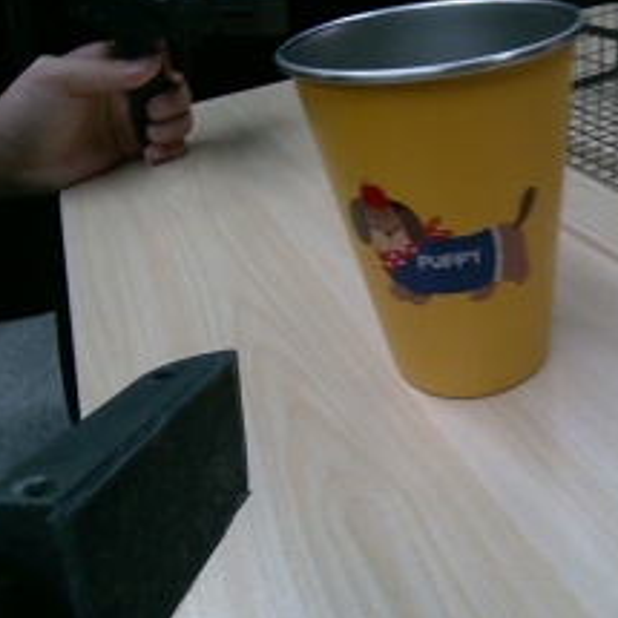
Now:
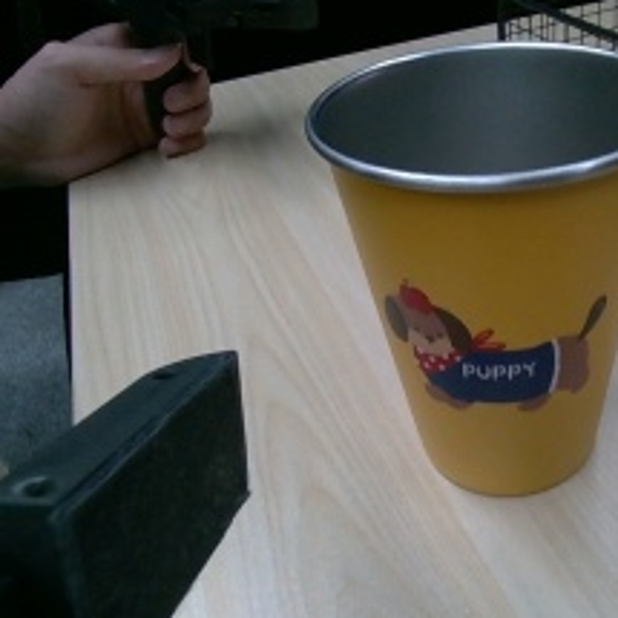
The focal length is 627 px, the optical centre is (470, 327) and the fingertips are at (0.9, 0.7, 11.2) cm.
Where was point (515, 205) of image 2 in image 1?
[450, 93]
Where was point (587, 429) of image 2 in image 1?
[539, 333]
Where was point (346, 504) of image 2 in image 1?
[327, 415]
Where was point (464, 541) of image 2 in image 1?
[433, 434]
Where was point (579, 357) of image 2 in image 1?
[517, 247]
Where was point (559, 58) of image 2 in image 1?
[488, 9]
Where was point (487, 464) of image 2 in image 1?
[448, 365]
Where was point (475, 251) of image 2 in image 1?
[419, 140]
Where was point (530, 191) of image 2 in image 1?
[460, 78]
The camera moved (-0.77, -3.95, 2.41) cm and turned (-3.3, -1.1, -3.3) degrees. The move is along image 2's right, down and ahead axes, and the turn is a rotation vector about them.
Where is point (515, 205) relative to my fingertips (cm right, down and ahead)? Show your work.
Same point in image 1: (450, 93)
Lens distortion: small
Corrected for the turn = (450, 93) rotated by (3.3, 1.1, 3.3) degrees = (477, 51)
Parallax in y = 51 - 205 = -154 px
Pixels from centre = 51 - 327 = -276 px
Depth = (focal length · move down - pixels from centre · move ahead) / parallax = (627 · (-3.95) - (-276) · 2.41) / (-154) = (-2476.65 - (-665.16)) / (-154) = -1811.49 / (-154) = 11.8 cm
Right of the camera = (x - centre x) · depth / focal length = (515 - 470) · 11.8 / 627 = 0.8 cm
Down from the camera = (y - centre y) · depth / focal length = (205 - 327) · 11.8 / 627 = -2.3 cm
Offset = (right, down, depth) - fingertips = (0.8, -2.3, 11.8) - (0.9, 0.7, 11.2) = (-0.1, -3.0, 0.6) cm
Between the fingers? no
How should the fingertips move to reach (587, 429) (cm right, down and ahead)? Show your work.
Same point in image 1: (539, 333)
Lens distortion: small
Corrected for the turn = (539, 333) rotated by (3.3, 1.1, 3.3) degrees = (552, 301)
Parallax in y = 301 - 429 = -128 px
Pixels from centre = 301 - 327 = -26 px
Depth = (focal length · move down - pixels from centre · move ahead) / parallax = (627 · (-3.95) - (-26) · 2.41) / (-128) = (-2476.65 - (-62.66)) / (-128) = -2413.99 / (-128) = 18.9 cm
Right of the camera = (x - centre x) · depth / focal length = (587 - 470) · 18.9 / 627 = 3.5 cm
Down from the camera = (y - centre y) · depth / focal length = (429 - 327) · 18.9 / 627 = 3.1 cm
Offset = (right, down, depth) - fingertips = (3.5, 3.1, 18.9) - (0.9, 0.7, 11.2) = (2.6, 2.4, 7.7) cm
Between the fingers? no
